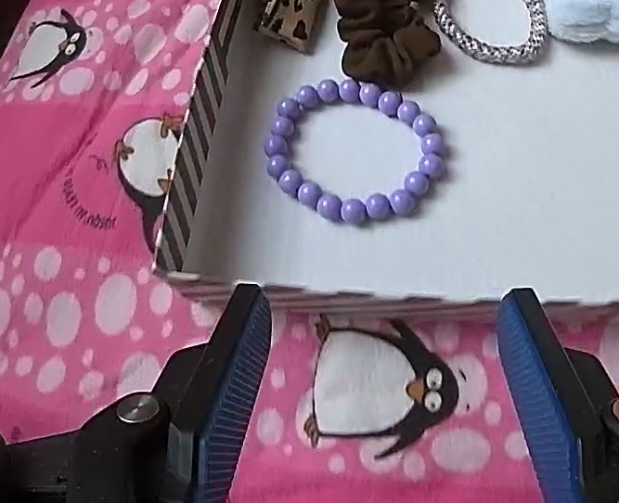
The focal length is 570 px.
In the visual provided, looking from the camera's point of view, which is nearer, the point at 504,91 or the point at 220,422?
the point at 220,422

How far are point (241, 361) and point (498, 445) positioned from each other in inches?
4.59

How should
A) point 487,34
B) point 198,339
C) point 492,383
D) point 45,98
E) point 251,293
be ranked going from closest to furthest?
point 251,293 < point 492,383 < point 198,339 < point 487,34 < point 45,98

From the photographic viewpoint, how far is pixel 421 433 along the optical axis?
0.610ft

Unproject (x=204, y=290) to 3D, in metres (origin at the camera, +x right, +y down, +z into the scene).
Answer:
(-0.035, 0.014, 0.191)

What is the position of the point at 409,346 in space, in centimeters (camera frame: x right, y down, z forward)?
(3.4, 3.4, 19.6)

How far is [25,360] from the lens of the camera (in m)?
0.217

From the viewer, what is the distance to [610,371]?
0.178m

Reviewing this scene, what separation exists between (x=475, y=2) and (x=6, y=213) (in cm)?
24.1

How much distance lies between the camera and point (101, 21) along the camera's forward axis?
268mm

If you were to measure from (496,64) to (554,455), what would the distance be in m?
0.192

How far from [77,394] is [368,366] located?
114mm

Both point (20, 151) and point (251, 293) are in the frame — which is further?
point (20, 151)

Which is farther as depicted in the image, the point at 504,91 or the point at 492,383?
the point at 504,91

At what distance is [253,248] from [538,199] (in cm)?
11.0

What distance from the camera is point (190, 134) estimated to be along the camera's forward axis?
20.2cm

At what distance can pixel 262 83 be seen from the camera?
0.242 m

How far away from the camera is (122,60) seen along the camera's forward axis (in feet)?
0.847

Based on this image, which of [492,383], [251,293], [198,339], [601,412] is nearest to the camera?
[601,412]

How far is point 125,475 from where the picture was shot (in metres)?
0.071

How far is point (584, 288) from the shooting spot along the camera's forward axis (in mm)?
191

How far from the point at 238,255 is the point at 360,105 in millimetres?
80

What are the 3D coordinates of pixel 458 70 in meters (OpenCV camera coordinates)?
(0.063, -0.077, 0.230)
